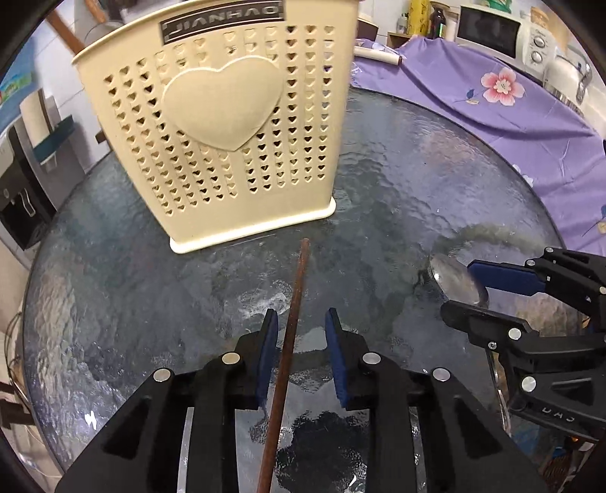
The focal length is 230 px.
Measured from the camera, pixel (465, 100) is 48.1 centimeters away.
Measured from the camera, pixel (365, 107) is 34.2 centimeters away.
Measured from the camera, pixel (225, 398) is 5.7 centimeters away.
